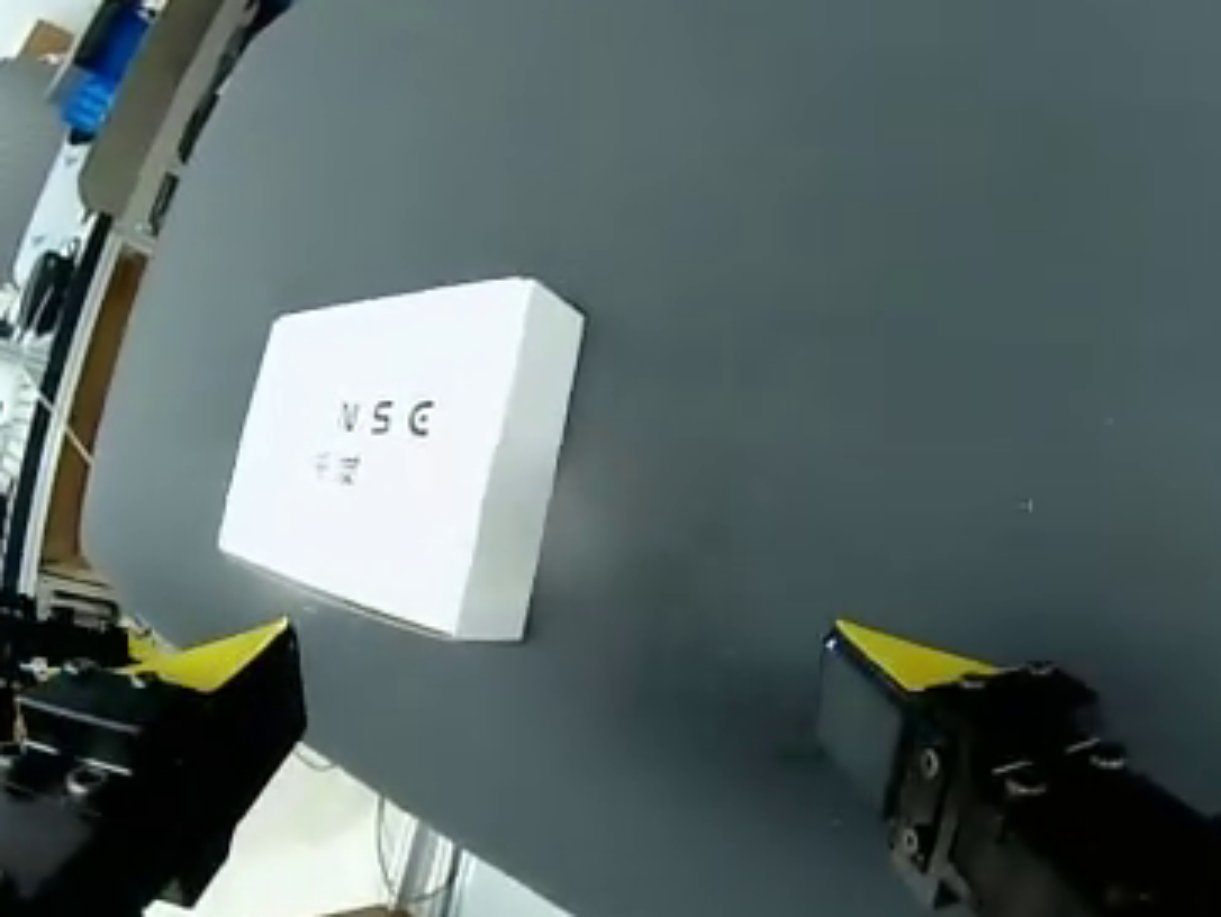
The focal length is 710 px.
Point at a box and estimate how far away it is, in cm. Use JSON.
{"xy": [406, 423], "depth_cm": 28.7}
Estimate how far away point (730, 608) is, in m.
0.224
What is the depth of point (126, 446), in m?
0.615
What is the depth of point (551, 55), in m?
0.377
